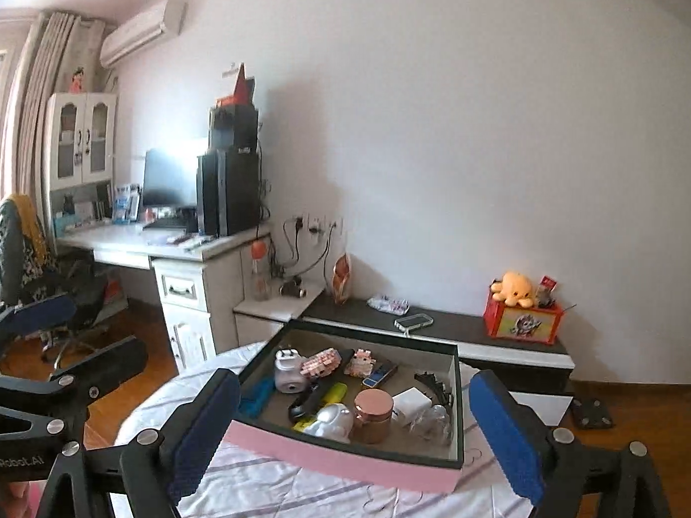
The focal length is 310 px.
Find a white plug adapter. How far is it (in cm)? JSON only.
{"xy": [289, 372], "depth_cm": 39.6}
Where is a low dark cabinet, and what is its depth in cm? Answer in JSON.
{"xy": [459, 330], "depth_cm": 124.1}
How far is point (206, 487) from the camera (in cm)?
25.0
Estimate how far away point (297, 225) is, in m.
1.45
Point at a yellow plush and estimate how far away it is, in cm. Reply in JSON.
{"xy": [514, 289], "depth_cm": 112.4}
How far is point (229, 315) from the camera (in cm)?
124.3
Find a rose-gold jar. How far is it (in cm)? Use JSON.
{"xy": [373, 409], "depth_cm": 32.2}
